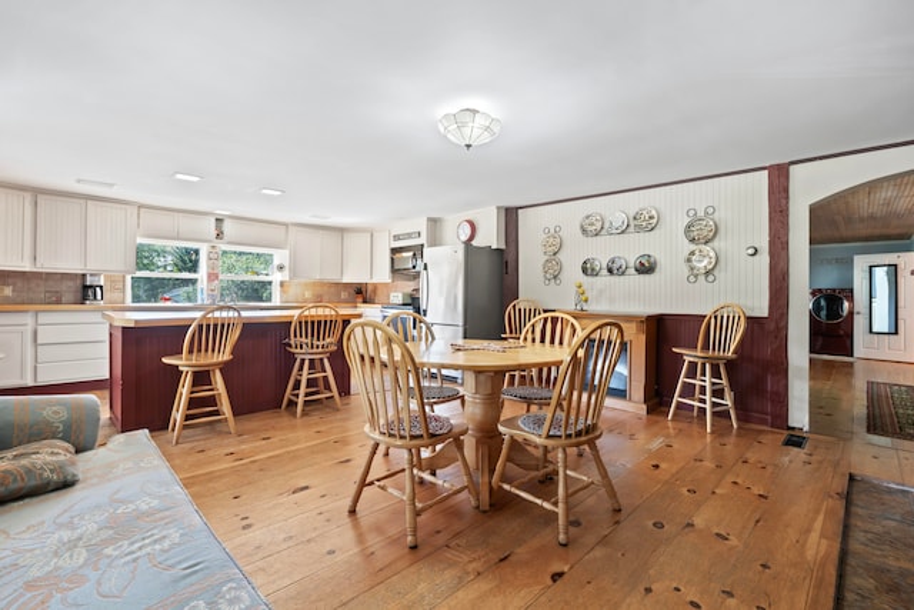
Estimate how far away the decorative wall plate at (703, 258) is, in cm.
394.3
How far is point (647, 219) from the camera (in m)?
4.281
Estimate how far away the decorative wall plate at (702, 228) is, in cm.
393.0
